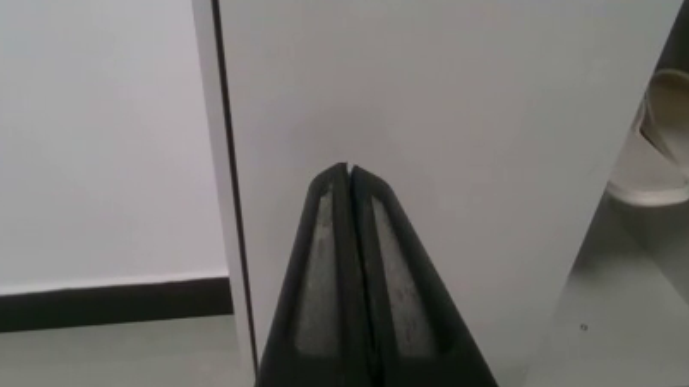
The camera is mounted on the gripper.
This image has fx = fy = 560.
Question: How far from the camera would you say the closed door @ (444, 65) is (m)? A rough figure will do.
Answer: 0.28 metres.

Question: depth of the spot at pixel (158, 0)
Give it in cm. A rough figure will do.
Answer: 50 centimetres.

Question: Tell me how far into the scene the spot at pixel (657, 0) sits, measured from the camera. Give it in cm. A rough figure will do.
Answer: 28 centimetres.

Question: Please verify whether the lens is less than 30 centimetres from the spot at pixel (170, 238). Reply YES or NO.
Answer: NO.

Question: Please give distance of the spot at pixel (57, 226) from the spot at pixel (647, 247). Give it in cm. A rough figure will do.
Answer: 70 centimetres.

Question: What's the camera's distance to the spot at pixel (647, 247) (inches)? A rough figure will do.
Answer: 27 inches.

